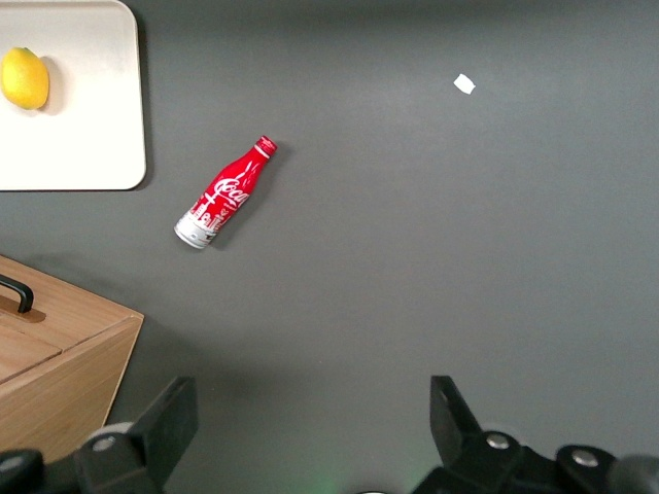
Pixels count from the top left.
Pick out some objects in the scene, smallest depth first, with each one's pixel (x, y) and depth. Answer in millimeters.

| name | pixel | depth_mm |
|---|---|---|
| wooden box | [64, 360] | 442 |
| yellow lemon | [24, 78] | 536 |
| red coca-cola bottle | [234, 184] | 545 |
| small white paper piece | [462, 81] | 575 |
| white tray | [89, 134] | 585 |

